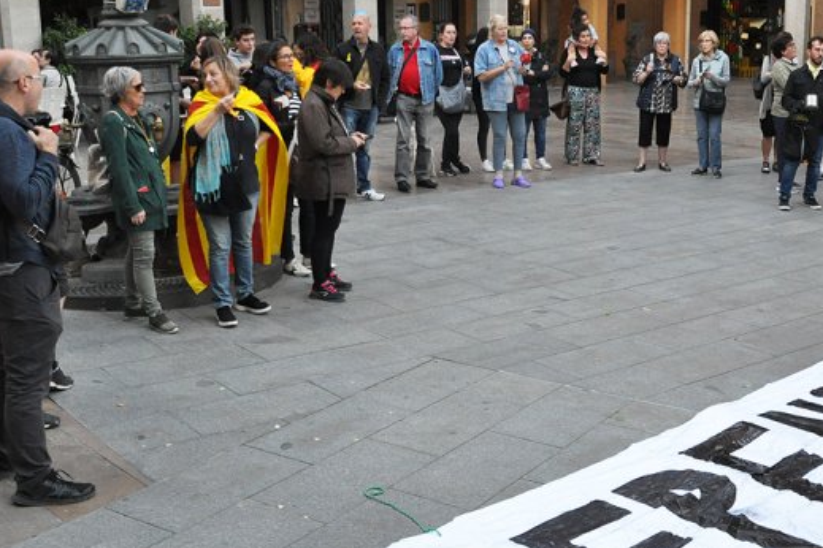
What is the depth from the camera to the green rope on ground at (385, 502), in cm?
528.1
